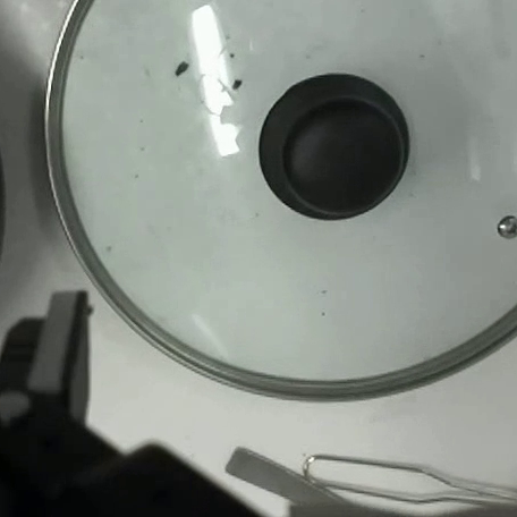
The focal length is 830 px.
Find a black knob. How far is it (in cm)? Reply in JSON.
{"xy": [333, 132], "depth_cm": 32.9}
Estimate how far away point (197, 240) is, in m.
0.395
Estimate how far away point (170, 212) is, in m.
0.392
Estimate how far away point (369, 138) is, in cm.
32.9
